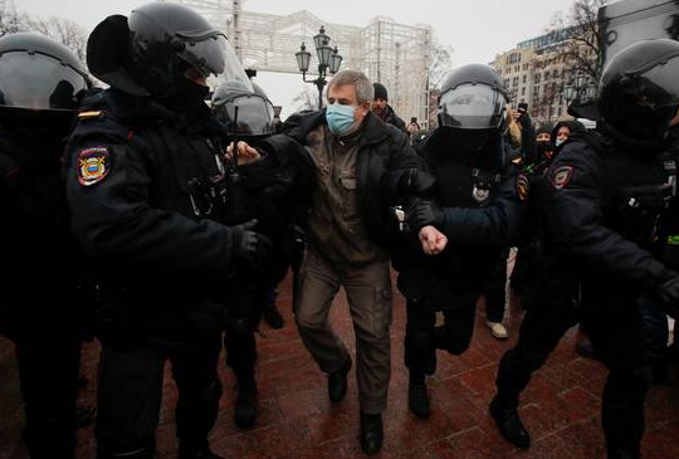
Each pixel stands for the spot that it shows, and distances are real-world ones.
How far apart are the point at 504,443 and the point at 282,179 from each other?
6.90ft

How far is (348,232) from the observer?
7.86 feet

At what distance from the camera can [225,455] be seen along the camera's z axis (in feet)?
7.84

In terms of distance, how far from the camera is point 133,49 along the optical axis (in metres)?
1.60

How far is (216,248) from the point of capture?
1.49m

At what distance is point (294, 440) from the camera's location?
248 centimetres

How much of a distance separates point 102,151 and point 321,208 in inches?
50.9

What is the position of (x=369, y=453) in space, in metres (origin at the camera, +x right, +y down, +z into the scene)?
(0.18, 1.33, 2.35)

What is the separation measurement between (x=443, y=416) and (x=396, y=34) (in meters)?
30.4

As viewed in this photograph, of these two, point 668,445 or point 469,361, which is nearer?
point 668,445

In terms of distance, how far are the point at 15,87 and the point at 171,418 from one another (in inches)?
83.9

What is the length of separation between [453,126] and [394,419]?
196cm

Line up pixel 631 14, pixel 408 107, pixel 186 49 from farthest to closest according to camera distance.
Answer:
pixel 408 107 > pixel 631 14 > pixel 186 49

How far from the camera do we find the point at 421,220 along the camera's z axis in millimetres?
2055

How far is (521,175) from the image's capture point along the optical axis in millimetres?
2280

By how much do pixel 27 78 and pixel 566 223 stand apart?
2509 mm

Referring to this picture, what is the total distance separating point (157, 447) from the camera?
8.06 feet

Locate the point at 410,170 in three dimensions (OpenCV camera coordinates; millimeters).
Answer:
(413, -340, 2262)

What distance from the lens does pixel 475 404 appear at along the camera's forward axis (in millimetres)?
2779

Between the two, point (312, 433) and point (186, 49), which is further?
point (312, 433)

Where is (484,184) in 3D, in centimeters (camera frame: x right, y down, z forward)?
(89, -28, 238)

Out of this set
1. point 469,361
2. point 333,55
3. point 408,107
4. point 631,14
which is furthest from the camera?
point 408,107

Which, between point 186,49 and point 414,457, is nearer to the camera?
point 186,49
